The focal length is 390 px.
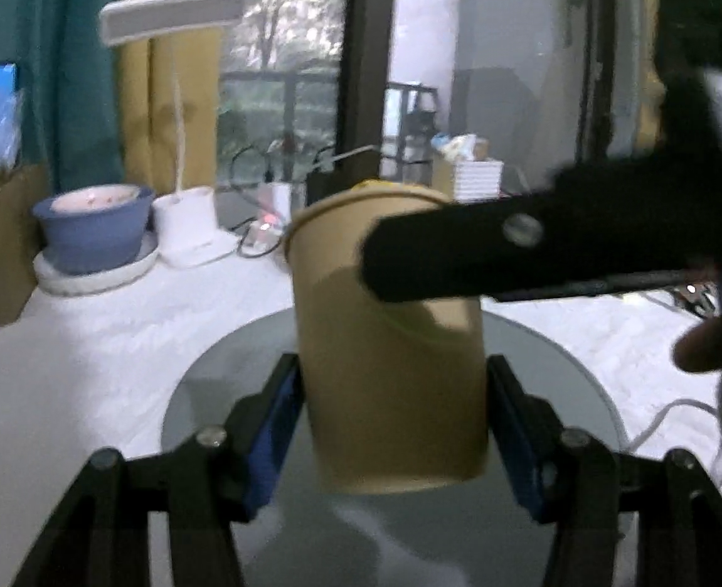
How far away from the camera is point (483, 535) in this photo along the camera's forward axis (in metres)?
0.160

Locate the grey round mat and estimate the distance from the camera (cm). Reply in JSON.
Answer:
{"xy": [550, 363], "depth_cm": 29.4}

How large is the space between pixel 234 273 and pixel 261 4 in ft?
1.566

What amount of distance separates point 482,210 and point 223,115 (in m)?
0.645

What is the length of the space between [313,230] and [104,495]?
3.52 inches

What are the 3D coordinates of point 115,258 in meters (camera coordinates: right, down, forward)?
(-0.289, -0.036, 0.384)

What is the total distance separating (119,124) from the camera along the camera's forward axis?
1.330 feet

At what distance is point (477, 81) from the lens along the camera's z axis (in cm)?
77.5

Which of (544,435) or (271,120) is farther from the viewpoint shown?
(271,120)

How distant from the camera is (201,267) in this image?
0.452 metres

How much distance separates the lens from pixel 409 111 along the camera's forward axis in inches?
28.38

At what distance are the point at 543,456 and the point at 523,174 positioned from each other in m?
1.085

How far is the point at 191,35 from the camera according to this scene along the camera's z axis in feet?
1.250

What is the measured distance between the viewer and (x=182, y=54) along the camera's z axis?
1.276 feet

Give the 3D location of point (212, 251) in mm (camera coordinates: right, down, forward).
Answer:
(-197, -53, 481)

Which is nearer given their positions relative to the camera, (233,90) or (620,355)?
(620,355)

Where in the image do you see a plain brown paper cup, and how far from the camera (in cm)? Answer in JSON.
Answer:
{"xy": [386, 338], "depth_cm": 9.4}

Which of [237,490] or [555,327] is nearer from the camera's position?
[237,490]

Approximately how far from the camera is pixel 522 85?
0.855m
